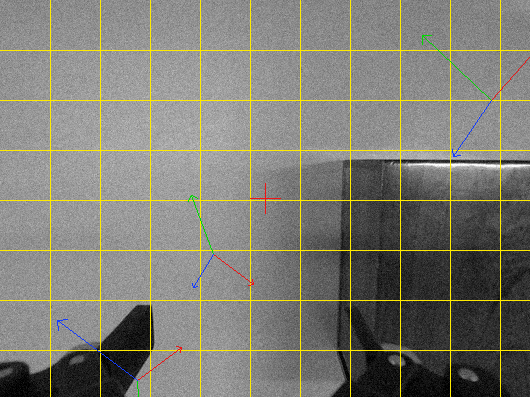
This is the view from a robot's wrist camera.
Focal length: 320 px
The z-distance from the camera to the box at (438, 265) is 0.343 m.
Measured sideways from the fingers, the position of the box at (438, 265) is 0.194 m to the right.
